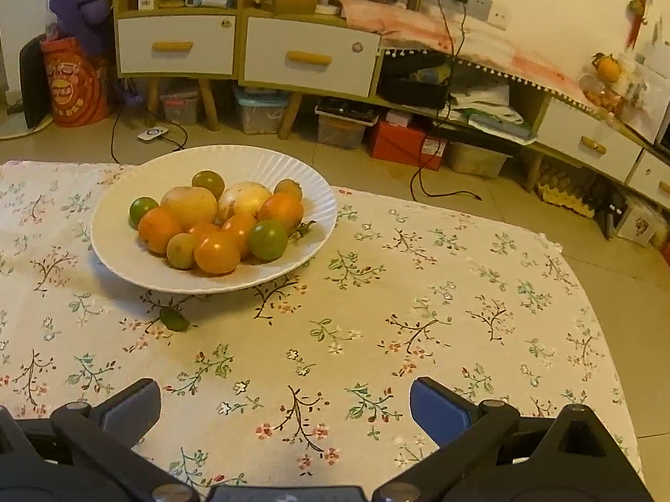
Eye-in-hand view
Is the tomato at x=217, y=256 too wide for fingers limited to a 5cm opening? Nope.
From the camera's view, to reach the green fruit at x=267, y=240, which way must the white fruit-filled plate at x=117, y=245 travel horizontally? Right.
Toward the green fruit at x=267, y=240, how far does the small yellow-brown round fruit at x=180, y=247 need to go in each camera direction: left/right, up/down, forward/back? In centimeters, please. Right 6.3cm, then up 0.4cm, then forward 0.3cm.
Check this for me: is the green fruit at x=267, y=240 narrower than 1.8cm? Nope.
